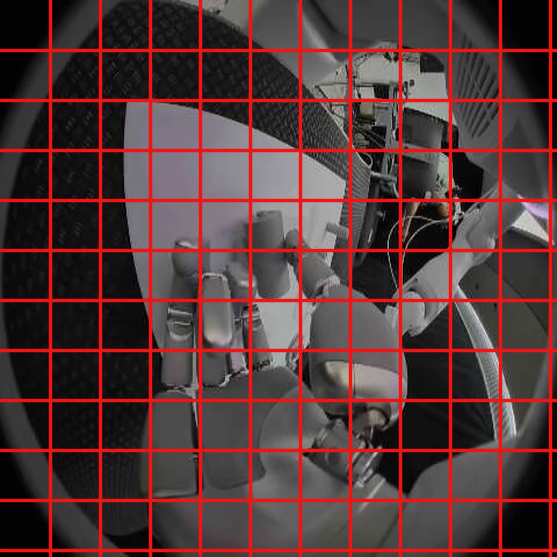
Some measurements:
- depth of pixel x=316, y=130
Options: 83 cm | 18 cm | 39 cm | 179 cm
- 18 cm
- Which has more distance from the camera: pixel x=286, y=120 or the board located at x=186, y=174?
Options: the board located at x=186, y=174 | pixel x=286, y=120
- pixel x=286, y=120
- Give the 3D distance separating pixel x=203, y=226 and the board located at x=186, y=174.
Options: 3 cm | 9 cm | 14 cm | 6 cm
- 3 cm
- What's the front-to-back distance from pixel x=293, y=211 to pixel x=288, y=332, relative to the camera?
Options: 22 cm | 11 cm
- 11 cm
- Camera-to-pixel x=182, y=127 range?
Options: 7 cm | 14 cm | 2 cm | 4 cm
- 7 cm
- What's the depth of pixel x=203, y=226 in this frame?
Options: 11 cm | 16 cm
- 11 cm
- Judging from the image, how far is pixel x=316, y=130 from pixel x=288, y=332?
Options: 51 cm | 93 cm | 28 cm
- 28 cm
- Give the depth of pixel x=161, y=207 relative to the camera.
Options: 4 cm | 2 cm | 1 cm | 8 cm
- 8 cm
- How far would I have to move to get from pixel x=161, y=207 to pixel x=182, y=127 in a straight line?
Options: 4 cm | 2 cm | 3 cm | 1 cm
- 4 cm
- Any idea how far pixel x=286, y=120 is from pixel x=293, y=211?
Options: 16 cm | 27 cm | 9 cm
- 9 cm
